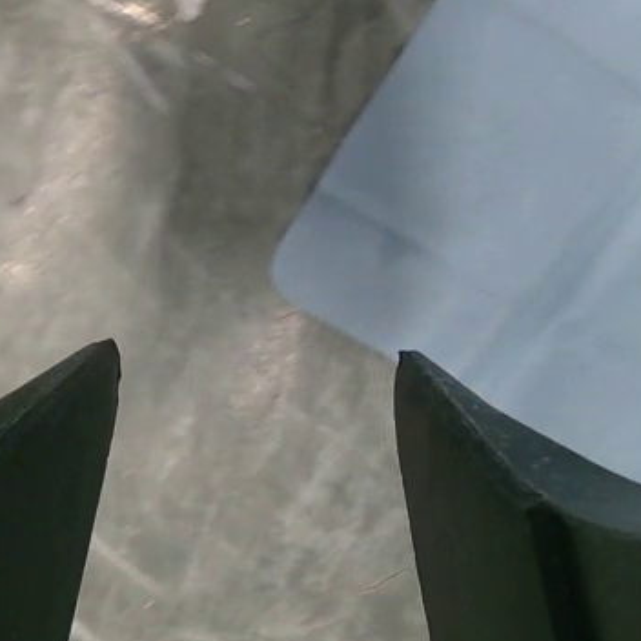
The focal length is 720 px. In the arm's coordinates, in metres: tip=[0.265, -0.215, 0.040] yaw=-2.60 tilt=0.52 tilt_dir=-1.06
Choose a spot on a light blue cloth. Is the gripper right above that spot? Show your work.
Light blue cloth: at (596, 197)
Going straight down, the gripper lands at: (259, 308)
Offset right in the picture ≈ 0.080 m
Offset up in the picture ≈ 0.029 m
Picture right, in the arm's axes = (cos(yaw), sin(yaw)) = (cos(-2.60), sin(-2.60)) = (-0.857, -0.516)
Picture up, in the arm's axes = (-sin(yaw), cos(yaw)) = (0.516, -0.857)
Move = offset right · picture right + offset up · picture up = 0.080 · (-0.857, -0.516) + 0.029 · (0.516, -0.857) = (-0.054, -0.066) m
Target = tip + move = (0.265, -0.215) + (-0.054, -0.066) = (0.211, -0.281) m
Distance to move = √((-0.054)² + (-0.066)²) = 0.085 m
Lined up (within 0.02 m)? 0.085 ≥ 0.02, so no
